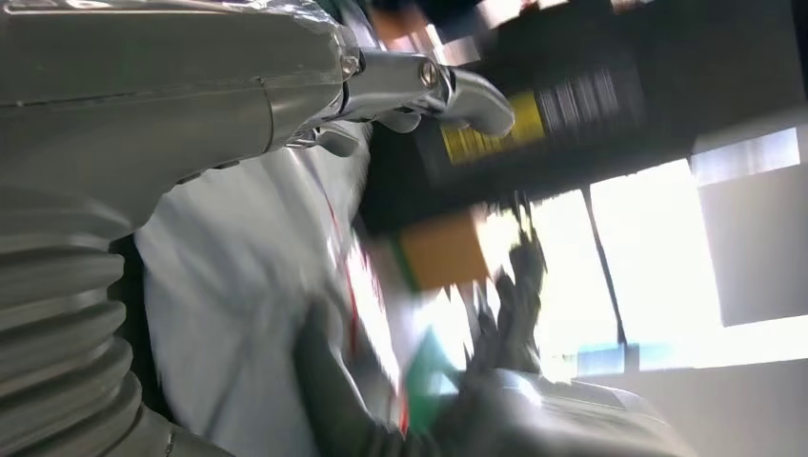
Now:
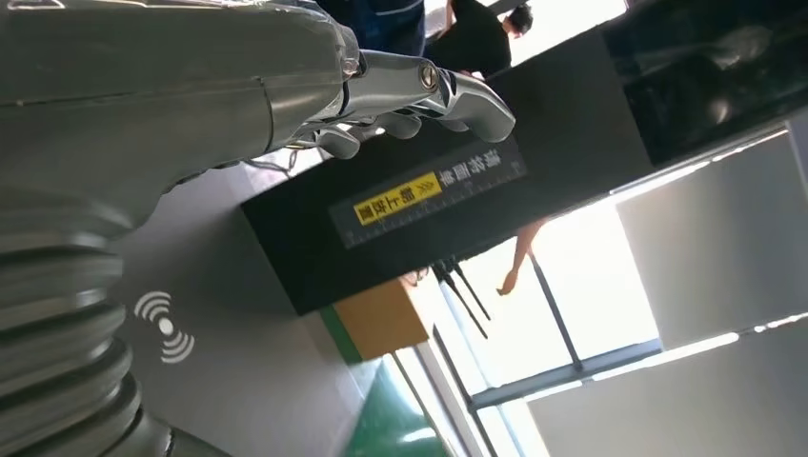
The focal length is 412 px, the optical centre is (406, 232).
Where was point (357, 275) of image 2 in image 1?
[436, 204]
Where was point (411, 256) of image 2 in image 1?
[497, 190]
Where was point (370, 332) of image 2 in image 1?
[433, 269]
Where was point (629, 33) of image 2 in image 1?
out of view
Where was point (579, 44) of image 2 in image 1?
out of view
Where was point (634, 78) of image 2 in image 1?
out of view
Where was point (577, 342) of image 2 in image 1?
[628, 318]
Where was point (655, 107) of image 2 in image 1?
out of view
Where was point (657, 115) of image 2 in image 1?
out of view
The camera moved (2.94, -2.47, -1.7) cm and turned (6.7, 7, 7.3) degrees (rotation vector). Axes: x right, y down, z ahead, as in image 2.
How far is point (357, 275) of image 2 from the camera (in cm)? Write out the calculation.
Same point in image 1: (436, 204)
Lens distortion: small
Without the rotation = (436, 204) rotated by (-6.7, -7, -7.3) degrees = (385, 252)
Parallax in x = 385 - 357 = 28 px
Pixels from centre = 385 - 406 = -21 px
Depth = (focal length * move right - pixels from centre * move ahead) / parallax = (412 * 2.94 - (-21) * (-1.7)) / 28 = (1211.28 - 35.7) / 28 = 1175.58 / 28 = 42.0 cm
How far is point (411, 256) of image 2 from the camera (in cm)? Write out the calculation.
Same point in image 1: (497, 190)
Lens distortion: small
Without the rotation = (497, 190) rotated by (-6.7, -7, -7.3) degrees = (442, 231)
Parallax in x = 442 - 411 = 31 px
Pixels from centre = 442 - 406 = 36 px
Depth = (focal length * move right - pixels from centre * move ahead) / parallax = (412 * 2.94 - 36 * (-1.7)) / 31 = (1211.28 - (-61.2)) / 31 = 1272.48 / 31 = 41.0 cm
